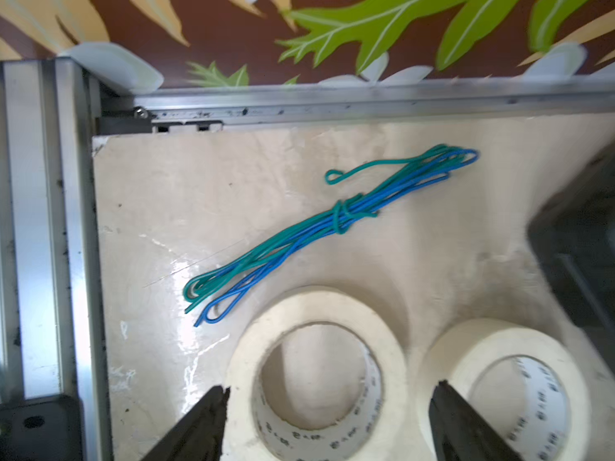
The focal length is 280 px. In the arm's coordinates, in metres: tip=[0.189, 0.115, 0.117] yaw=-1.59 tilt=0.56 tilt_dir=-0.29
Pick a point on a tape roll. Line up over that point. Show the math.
Tape roll: at (547, 434)
Spot straight below the gripper: (310, 329)
Offset right in the picture: about 0.168 m
Offset up in the picture: about -0.072 m
Picture right, in the arm's axes = (cos(yaw), sin(yaw)) = (cos(-1.59), sin(-1.59)) = (-0.019, -1.000)
Picture up, in the arm's axes = (-sin(yaw), cos(yaw)) = (1.000, -0.019)
Move = offset right * picture right + offset up * picture up = 0.168 * (-0.019, -1.000) + (-0.072) * (1.000, -0.019) = (-0.075, -0.167) m
Target = tip + move = (0.189, 0.115) + (-0.075, -0.167) = (0.114, -0.052) m
Length of the move = sqrt((-0.075)^2 + (-0.167)^2) = 0.183 m
Lined up before moving (within 0.02 m)? 0.183 >= 0.02, so no
